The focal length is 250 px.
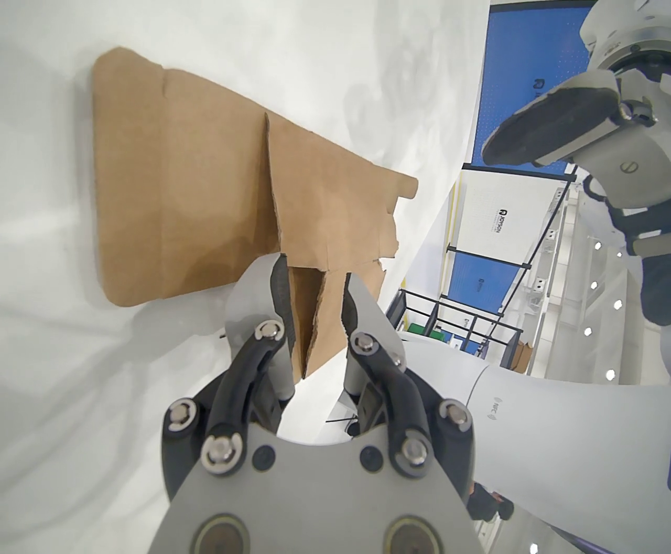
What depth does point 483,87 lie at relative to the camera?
7.452ft

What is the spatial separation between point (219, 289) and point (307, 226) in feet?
0.193

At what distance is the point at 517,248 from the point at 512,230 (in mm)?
281

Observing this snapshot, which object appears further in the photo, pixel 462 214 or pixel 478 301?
pixel 478 301

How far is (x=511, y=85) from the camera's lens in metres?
2.093

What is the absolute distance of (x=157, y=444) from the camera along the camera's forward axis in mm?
117

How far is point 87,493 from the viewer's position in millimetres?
92

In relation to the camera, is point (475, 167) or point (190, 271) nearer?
point (190, 271)

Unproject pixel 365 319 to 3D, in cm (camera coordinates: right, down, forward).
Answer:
(1.8, 1.5, 10.2)

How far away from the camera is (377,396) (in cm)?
7.4

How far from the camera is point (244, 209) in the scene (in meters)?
0.117

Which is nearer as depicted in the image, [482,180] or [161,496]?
[161,496]

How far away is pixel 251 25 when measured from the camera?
93 mm

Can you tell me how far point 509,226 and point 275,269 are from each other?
394.2cm

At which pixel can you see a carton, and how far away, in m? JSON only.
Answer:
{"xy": [182, 211], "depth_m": 0.094}

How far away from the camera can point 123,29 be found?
0.063 m

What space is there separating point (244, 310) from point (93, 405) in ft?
0.217

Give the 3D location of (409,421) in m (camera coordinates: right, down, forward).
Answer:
(0.023, 0.036, 0.063)
